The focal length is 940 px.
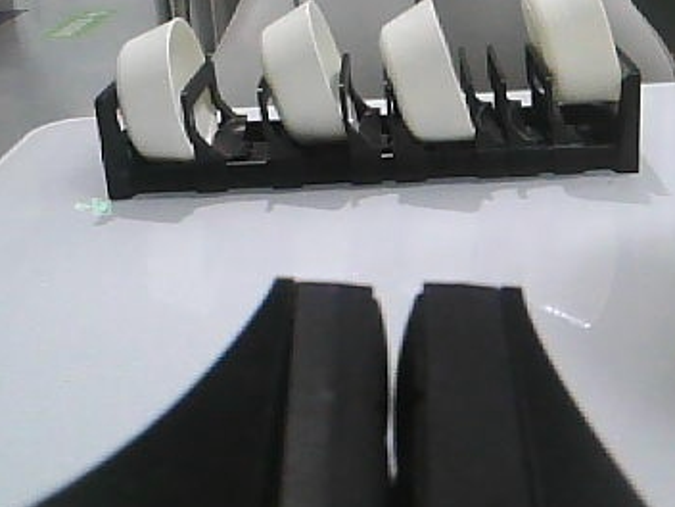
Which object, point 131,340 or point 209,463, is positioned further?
point 131,340

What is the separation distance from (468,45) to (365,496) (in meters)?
0.990

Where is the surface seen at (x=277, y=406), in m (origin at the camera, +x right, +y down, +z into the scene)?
(-0.006, 0.014, 0.092)

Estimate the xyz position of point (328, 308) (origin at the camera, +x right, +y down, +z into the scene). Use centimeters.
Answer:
(-0.1, 0.6, 11.1)

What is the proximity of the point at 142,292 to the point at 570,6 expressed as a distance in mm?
360

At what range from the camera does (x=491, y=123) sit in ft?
2.413

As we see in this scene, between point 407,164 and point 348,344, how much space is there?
605 mm

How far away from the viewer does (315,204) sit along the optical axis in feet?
2.264

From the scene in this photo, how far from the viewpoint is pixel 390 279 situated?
1.884 feet

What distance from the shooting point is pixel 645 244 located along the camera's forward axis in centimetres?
58.8

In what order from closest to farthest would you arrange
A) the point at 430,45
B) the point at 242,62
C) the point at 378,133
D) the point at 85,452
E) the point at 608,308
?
the point at 85,452, the point at 608,308, the point at 430,45, the point at 378,133, the point at 242,62

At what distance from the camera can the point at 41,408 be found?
483mm

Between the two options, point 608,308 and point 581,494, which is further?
point 608,308

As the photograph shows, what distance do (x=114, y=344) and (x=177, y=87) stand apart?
24.5cm

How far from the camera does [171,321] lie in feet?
1.805

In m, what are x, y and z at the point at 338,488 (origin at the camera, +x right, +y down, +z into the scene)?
(0.000, 0.020, 0.086)

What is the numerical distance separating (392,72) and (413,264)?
0.168 meters

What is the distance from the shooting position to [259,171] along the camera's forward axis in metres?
0.715

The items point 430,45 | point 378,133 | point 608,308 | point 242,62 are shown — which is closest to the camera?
point 608,308

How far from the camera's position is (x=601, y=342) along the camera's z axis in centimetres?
49.3

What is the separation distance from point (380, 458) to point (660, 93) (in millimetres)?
856

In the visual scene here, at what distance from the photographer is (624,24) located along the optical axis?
0.941 meters

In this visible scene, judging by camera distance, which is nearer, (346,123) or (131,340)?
(131,340)
